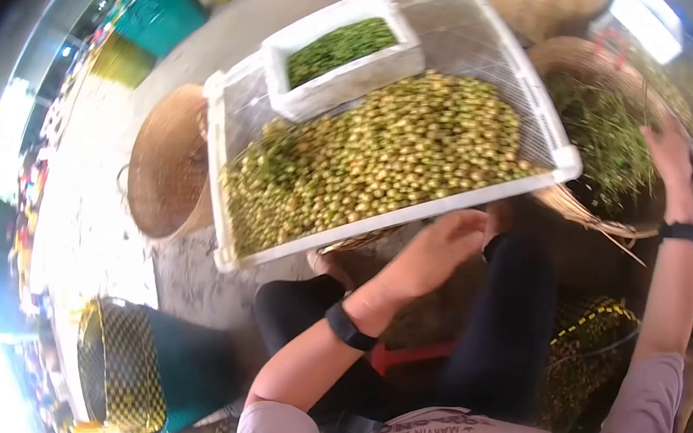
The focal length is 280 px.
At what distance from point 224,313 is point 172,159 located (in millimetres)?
815

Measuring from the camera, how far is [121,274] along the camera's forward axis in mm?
1736

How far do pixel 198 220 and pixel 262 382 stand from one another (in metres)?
0.68

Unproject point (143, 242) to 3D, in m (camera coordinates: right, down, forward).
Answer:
(-1.517, 0.139, 1.637)

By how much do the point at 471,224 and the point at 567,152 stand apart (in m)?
0.30

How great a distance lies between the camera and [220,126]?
2.364ft

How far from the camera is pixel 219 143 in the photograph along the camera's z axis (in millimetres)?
710

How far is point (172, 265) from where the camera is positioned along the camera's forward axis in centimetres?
148.0

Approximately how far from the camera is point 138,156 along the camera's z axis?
1011 mm

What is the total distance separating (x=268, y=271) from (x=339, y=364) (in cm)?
91.6

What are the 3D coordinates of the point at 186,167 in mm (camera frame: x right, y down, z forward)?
(-852, -278, 1279)

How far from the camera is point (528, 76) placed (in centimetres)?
43.8

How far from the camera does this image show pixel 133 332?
2.259ft

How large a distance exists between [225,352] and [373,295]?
1278mm

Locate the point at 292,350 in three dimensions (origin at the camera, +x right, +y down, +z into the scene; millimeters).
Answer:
(-66, 155, 293)

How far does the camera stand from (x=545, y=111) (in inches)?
16.46

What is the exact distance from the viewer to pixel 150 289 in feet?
5.04

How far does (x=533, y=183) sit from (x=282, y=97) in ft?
1.74
